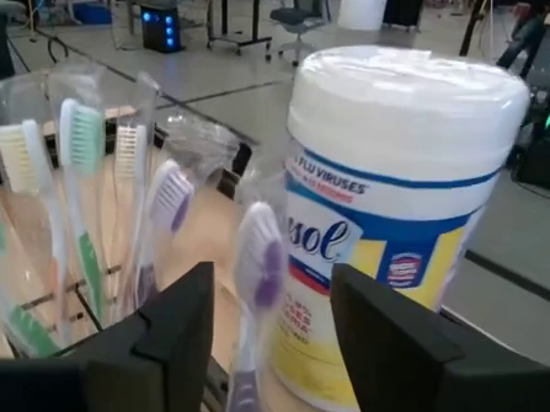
How far from the camera would you say the purple brush at pixel [260, 265] is? In cm, please.
11.4 cm
How far from the camera would you say the point at [471, 52] is? In cm, please.
342.4 cm
which one is more distant the point at [415, 85] or the point at [204, 221]
the point at [204, 221]
closest to cam between the point at [399, 11] and the point at [335, 212]?
the point at [335, 212]
camera to the point at [393, 155] distance pls
In cm, please.
16.6 cm
i need the depth for the point at [310, 269]
In cm, please.
21.3 cm
Determine the distance from the purple brush at pixel [260, 265] to the point at [335, 212]. In cm, please.
8.2 cm
